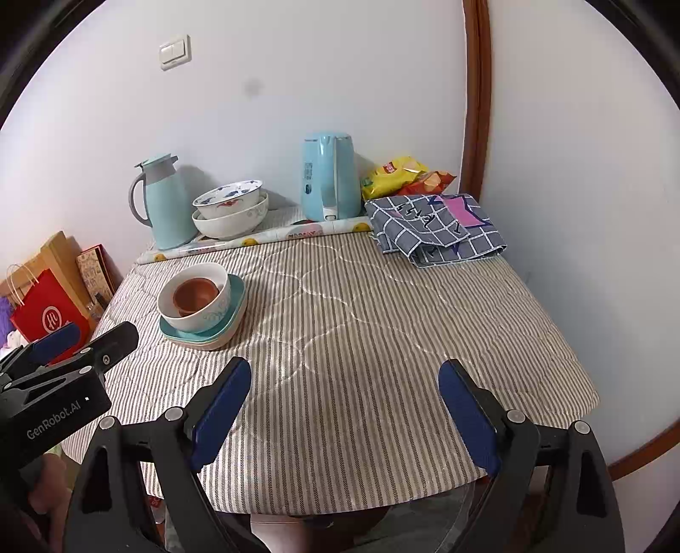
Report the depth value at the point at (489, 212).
26.4 inches
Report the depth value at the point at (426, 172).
22.6 inches
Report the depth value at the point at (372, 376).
12.3 inches
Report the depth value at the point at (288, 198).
27.2 inches
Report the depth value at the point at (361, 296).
16.5 inches
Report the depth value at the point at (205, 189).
24.5 inches
